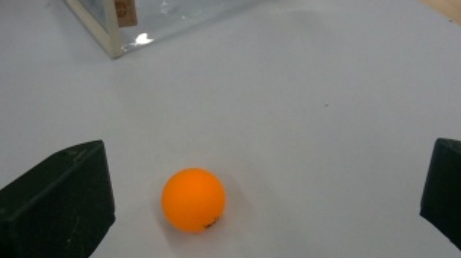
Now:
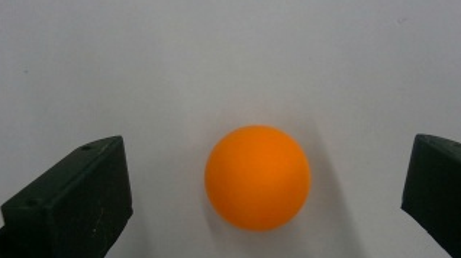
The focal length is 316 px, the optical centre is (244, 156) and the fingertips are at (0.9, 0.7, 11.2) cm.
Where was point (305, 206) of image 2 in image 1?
[225, 213]
